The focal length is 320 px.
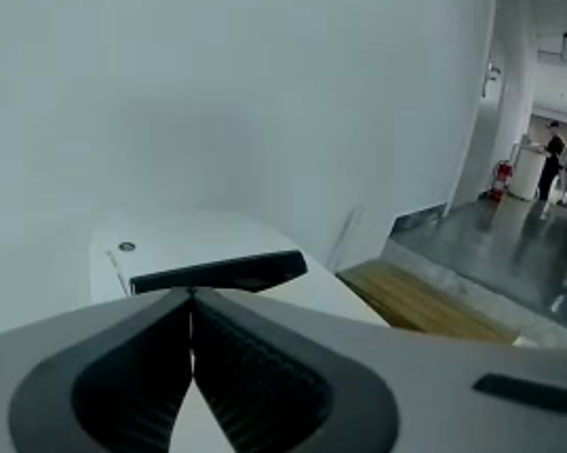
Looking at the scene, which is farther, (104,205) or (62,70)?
(104,205)

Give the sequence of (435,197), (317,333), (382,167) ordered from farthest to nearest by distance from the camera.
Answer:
(435,197) > (382,167) > (317,333)

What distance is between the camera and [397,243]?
141.6 cm

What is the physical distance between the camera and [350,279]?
1.224 m

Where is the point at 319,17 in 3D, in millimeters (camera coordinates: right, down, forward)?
(104, -458, 630)

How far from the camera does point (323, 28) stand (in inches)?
25.70

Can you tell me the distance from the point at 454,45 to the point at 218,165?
1305mm

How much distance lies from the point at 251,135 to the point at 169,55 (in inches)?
9.78

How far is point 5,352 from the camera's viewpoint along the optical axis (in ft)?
0.191

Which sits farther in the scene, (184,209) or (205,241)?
(184,209)

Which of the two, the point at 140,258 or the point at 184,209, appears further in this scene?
the point at 184,209

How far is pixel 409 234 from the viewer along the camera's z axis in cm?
154.1

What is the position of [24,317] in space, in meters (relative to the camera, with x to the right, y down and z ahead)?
(-0.439, 0.192, 0.457)

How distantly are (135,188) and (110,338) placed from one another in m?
0.482

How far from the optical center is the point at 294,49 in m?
0.615

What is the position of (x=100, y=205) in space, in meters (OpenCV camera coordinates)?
(-0.297, -0.023, 0.468)

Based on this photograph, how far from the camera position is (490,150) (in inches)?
104.48

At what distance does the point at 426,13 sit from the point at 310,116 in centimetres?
72.1

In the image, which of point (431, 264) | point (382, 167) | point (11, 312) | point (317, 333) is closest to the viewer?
point (317, 333)

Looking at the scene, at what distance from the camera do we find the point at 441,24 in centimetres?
110.9

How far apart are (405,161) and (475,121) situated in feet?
3.273

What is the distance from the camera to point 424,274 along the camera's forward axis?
4.410 feet

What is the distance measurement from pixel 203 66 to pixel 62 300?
499 mm
